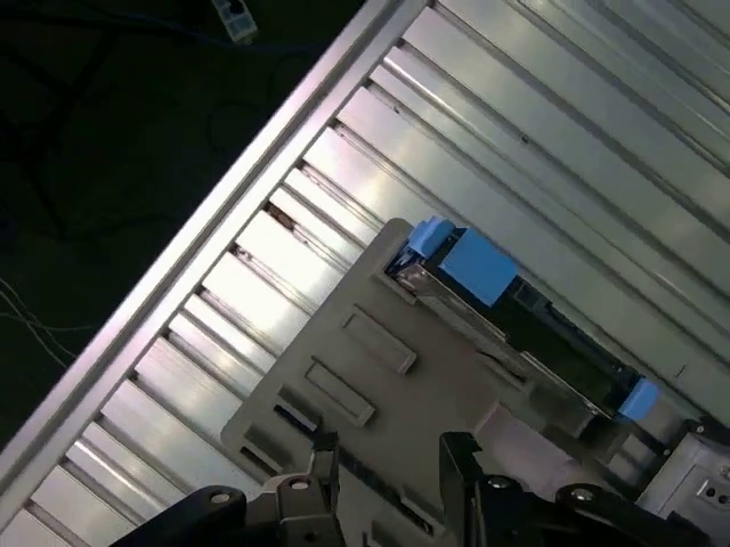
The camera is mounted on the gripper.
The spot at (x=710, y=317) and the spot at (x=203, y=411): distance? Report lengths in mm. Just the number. 383
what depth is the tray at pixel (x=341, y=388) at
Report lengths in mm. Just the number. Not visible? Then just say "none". 316
